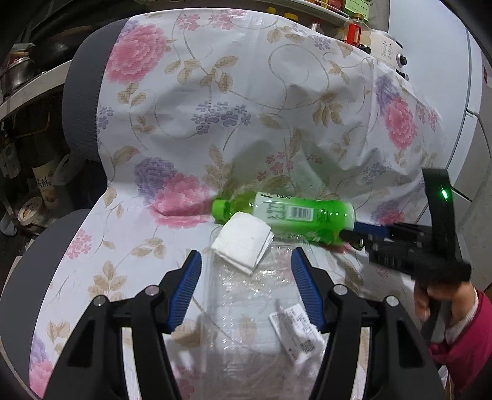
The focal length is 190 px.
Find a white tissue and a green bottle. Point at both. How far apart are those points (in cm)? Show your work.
White tissue: at (243, 241), depth: about 21.7 cm
Green bottle: at (318, 220), depth: about 24.8 cm
Difference across the image: about 10.6 cm
Depth difference = 24.8 - 21.7 = 3.1 cm
Distance = sqrt(difference across the image^2 + depth difference^2) = sqrt(10.6^2 + 3.1^2) = 11.0 cm
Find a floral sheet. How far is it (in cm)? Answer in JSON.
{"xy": [228, 103], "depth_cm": 21.8}
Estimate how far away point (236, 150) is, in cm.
25.2
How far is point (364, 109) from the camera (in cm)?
24.5
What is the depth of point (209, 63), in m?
0.19
